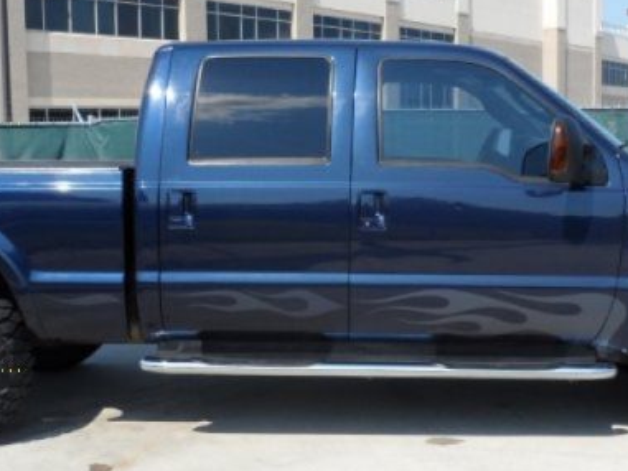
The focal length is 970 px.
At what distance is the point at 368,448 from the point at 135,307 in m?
1.46

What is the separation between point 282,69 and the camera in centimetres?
524

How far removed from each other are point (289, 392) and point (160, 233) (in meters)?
1.71

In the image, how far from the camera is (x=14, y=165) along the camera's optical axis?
18.0 ft

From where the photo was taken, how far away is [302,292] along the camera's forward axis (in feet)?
16.7

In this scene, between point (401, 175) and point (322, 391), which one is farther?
point (322, 391)

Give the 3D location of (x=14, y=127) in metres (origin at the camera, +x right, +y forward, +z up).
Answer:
(-4.95, 16.21, 1.77)

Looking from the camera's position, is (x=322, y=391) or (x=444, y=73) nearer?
(x=444, y=73)

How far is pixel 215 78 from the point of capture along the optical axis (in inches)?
207

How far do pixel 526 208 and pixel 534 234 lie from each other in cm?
14

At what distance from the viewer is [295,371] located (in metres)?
4.98

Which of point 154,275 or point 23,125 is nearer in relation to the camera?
point 154,275

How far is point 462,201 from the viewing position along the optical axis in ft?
16.3

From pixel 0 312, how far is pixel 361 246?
6.45 feet

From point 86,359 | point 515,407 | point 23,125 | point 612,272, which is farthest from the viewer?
point 23,125

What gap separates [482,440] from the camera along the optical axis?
526 cm

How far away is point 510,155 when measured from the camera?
5.12 meters

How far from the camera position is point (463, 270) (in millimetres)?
5023

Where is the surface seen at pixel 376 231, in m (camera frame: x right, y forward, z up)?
(0.33, 5.01, 0.02)

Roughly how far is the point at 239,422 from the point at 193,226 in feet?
4.26

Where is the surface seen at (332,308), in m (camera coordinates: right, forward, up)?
(0.10, 5.11, -0.39)

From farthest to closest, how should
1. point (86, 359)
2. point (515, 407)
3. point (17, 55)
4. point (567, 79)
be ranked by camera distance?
point (567, 79) > point (17, 55) > point (86, 359) > point (515, 407)

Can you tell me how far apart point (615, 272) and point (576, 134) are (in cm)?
75
